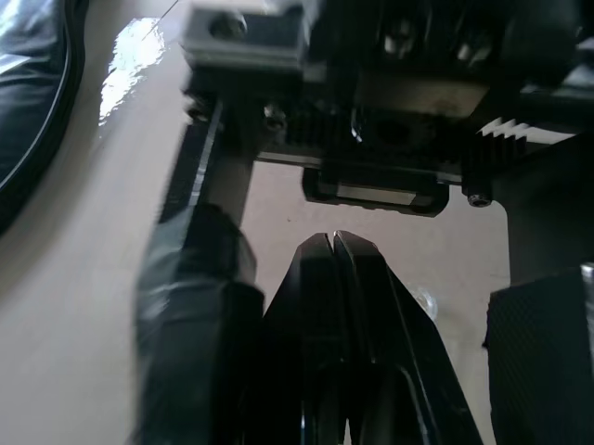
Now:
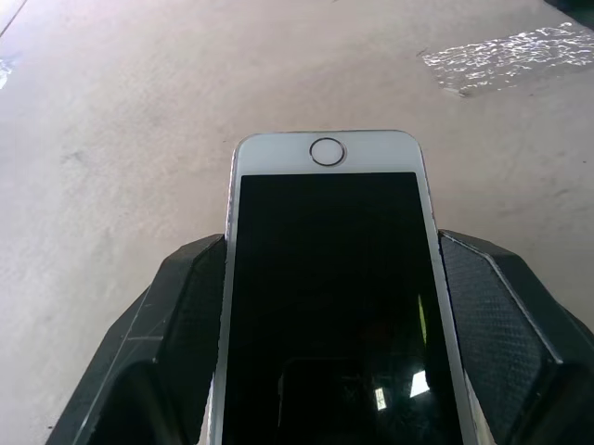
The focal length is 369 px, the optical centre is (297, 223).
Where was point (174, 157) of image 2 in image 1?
hidden
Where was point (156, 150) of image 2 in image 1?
hidden
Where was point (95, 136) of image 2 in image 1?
hidden
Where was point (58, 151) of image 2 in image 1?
hidden
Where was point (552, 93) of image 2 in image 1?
out of view
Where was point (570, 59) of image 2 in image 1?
out of view
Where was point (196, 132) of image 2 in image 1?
hidden
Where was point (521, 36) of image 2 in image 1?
out of view
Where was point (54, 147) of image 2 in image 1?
hidden
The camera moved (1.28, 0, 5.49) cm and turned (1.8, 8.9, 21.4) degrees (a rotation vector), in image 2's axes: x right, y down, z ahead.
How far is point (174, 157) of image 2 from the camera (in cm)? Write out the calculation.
Match in image 1: hidden, so can't triangulate
Depth ≈ 17.9 cm
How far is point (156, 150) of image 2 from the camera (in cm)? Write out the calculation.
Match in image 1: hidden, so can't triangulate
Depth ≈ 18.4 cm
